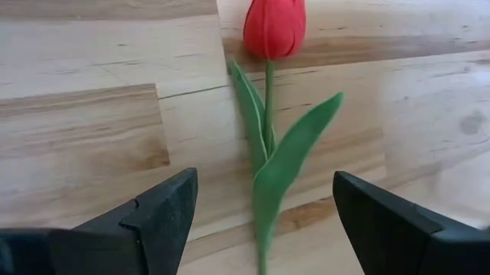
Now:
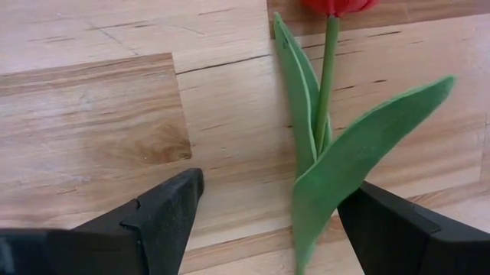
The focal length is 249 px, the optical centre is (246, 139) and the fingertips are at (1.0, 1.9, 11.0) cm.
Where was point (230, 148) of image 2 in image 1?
[200, 156]
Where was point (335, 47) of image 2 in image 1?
[273, 80]
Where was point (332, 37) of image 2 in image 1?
[270, 74]
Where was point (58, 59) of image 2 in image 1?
[64, 87]
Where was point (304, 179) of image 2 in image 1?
[261, 173]
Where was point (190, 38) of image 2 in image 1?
[168, 73]
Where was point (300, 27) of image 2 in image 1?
[249, 67]
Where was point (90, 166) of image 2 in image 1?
[83, 174]
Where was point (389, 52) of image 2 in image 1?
[309, 84]
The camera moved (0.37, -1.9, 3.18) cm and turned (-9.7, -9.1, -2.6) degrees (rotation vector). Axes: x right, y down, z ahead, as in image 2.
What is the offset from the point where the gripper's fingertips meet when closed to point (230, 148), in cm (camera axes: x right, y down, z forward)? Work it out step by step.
Match in image 1: (200, 156)
Lens distortion: small
With the camera's turn undone = (200, 156) rotated by (9.7, 9.1, 2.6) degrees = (240, 113)
Disparity in y = 113 - 148 = -35 px
Pixels from centre = 113 - 139 = -26 px
Depth = (focal length × move down - pixels from centre × move ahead) / disparity = (249 × (-1.9) - (-26) × 3.18) / (-35) = (-473.1 - (-82.68)) / (-35) = -390.42 / (-35) = 11.2 cm
Right of the camera = (x - centre x) × depth / focal length = (230 - 246) × 11.2 / 249 = -0.7 cm
Down from the camera = (y - centre y) × depth / focal length = (148 - 139) × 11.2 / 249 = 0.4 cm
From the fingertips = (right, down, depth) - fingertips = (-0.7, 0.4, 11.2) - (1.0, 1.9, 11.0) = (-1.7, -1.5, 0.2) cm
If I closed now, would that point be between the fingertips? maybe
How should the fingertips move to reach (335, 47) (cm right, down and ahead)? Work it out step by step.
Match in image 1: (273, 80)
Lens distortion: small
With the camera's turn undone = (273, 80) rotated by (9.7, 9.1, 2.6) degrees = (321, 33)
Disparity in x = 321 - 335 = -14 px
Pixels from centre = 321 - 246 = 75 px
Depth = (focal length × move right - pixels from centre × move ahead) / disparity = (249 × 0.37 - 75 × 3.18) / (-14) = (92.13 - 238.5) / (-14) = -146.37 / (-14) = 10.5 cm
Right of the camera = (x - centre x) × depth / focal length = (335 - 246) × 10.5 / 249 = 3.8 cm
Down from the camera = (y - centre y) × depth / focal length = (47 - 139) × 10.5 / 249 = -3.9 cm
From the fingertips = (right, down, depth) - fingertips = (3.8, -3.9, 10.5) - (1.0, 1.9, 11.0) = (2.8, -5.8, -0.5) cm
If I closed now, would that point be between the fingertips? no
